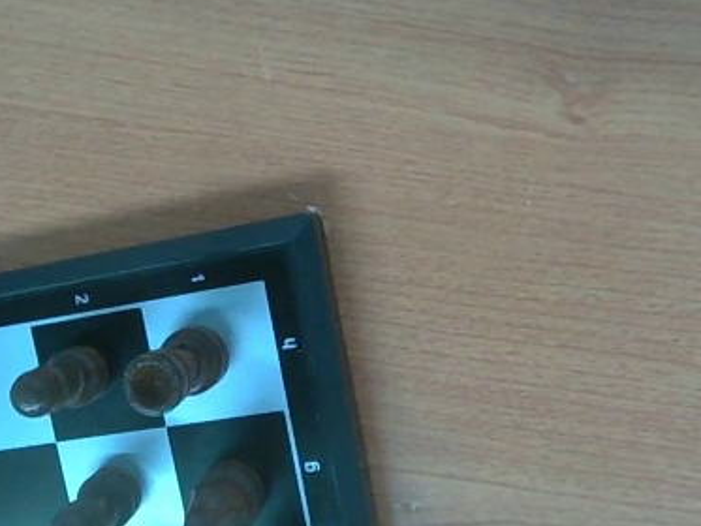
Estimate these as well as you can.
The estimated depth of the spot at (x=329, y=282) from the camera is 0.184 m.
The estimated depth of the spot at (x=470, y=0) from the camera is 0.185 m.
Of the spot at (x=217, y=495) and the spot at (x=27, y=489), the more remote from the camera is the spot at (x=27, y=489).
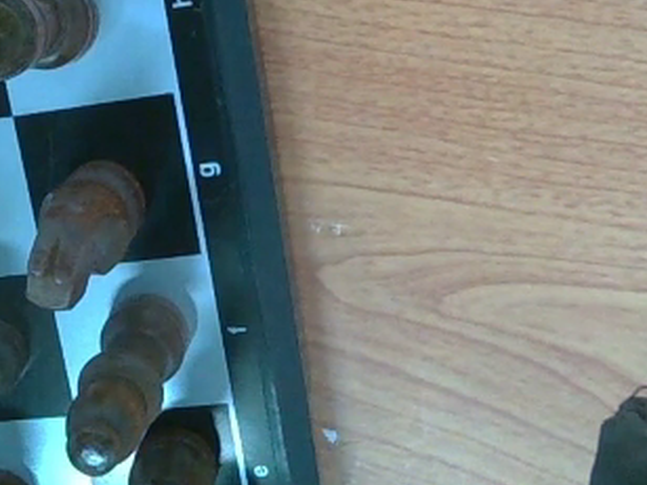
The estimated depth of the spot at (x=175, y=40) from the camera is 0.144 m.
The estimated depth of the spot at (x=135, y=255) from the camera is 0.157 m.
Of the spot at (x=72, y=101) and the spot at (x=549, y=387), the more remote from the camera is the spot at (x=549, y=387).
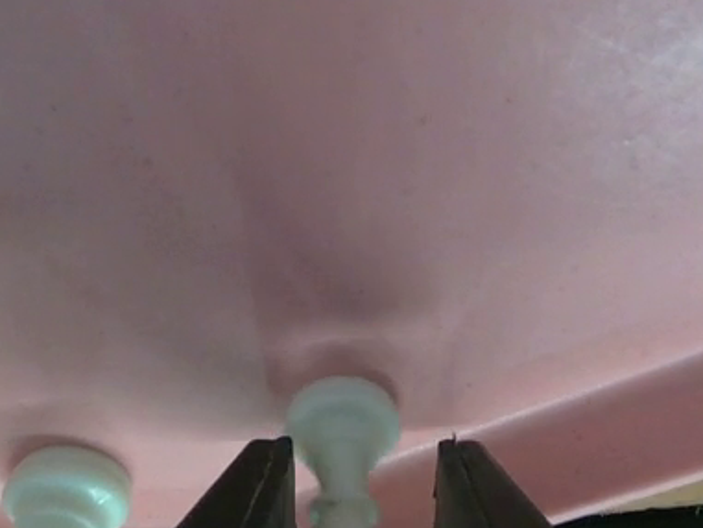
The estimated depth of the spot at (x=355, y=263) from the camera is 0.086 m.
The estimated depth of the spot at (x=392, y=139) from the camera is 0.075 m.
Of the spot at (x=41, y=442) and the spot at (x=593, y=126), the more remote from the camera is the spot at (x=41, y=442).
